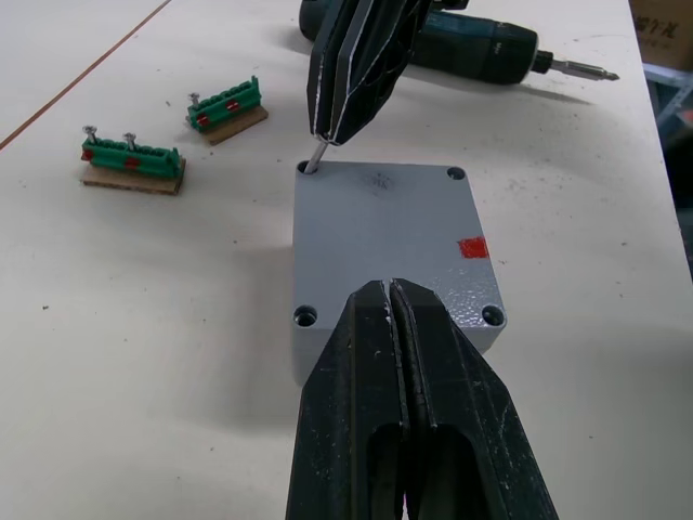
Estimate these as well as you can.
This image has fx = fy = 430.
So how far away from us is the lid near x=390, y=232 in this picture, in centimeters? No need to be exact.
16 cm
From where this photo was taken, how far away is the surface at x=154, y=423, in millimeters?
167 mm
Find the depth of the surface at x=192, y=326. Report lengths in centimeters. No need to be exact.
19 cm
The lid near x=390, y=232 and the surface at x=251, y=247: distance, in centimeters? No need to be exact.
9 cm
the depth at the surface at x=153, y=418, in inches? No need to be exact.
7 in
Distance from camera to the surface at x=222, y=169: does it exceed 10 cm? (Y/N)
Y
